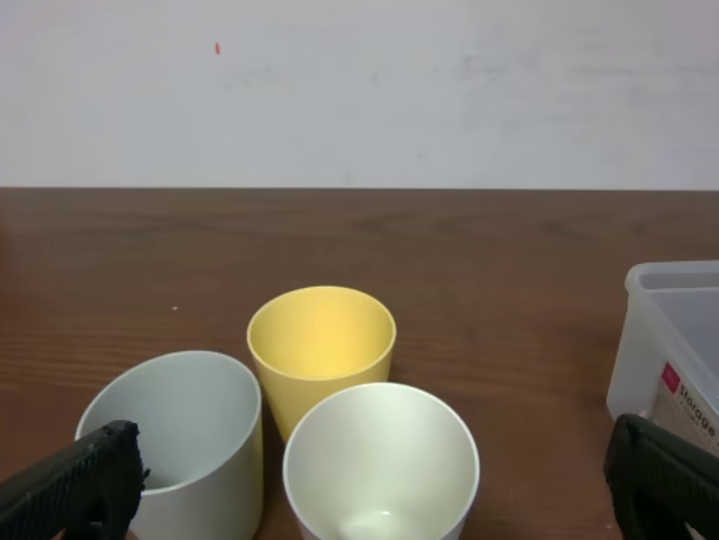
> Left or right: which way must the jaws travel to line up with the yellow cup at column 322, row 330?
left
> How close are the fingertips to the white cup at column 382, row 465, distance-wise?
around 6.0 inches
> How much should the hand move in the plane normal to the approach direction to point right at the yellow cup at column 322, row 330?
left: 1.0 inches, then down: 3.5 inches
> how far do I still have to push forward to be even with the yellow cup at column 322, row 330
around 7.0 inches
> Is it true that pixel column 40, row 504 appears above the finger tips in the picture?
no
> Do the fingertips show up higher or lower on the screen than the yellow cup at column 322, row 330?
lower
